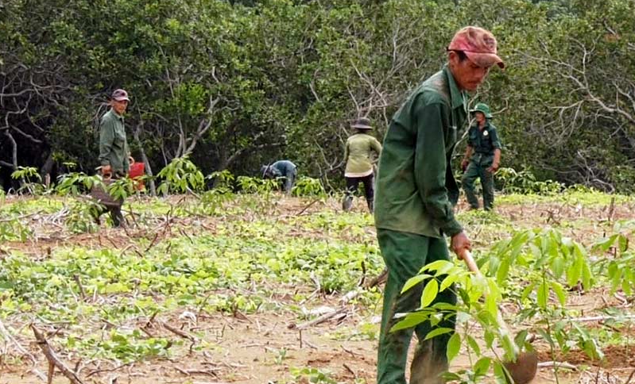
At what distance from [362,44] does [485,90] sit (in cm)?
383

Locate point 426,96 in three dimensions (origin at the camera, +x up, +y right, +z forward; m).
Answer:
(0.42, 0.48, 5.42)

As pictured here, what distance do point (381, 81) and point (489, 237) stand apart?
535 inches

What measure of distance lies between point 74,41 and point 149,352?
65.0 feet

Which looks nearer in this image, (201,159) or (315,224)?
(315,224)

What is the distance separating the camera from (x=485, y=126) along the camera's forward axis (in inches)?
617

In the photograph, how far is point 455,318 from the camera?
5205mm

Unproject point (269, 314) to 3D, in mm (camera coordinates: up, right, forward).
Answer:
(-822, -322, 8291)

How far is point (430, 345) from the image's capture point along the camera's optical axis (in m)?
5.65

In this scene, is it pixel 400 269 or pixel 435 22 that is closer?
pixel 400 269

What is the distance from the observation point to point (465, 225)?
14157mm

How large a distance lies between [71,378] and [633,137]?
83.2 feet

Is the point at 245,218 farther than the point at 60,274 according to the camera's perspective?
Yes

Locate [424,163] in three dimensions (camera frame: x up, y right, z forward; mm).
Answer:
(125, 472, 5422)

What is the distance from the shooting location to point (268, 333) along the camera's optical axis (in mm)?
7654

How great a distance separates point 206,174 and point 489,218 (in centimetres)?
1540

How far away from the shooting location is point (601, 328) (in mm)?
6877

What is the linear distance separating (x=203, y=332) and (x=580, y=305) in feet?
8.81

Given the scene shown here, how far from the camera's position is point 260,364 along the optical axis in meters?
6.79

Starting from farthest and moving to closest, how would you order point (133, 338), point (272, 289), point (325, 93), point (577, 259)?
1. point (325, 93)
2. point (272, 289)
3. point (133, 338)
4. point (577, 259)

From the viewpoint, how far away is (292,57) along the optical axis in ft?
88.6

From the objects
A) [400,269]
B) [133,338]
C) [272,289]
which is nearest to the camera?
[400,269]

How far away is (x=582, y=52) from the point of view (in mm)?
28092
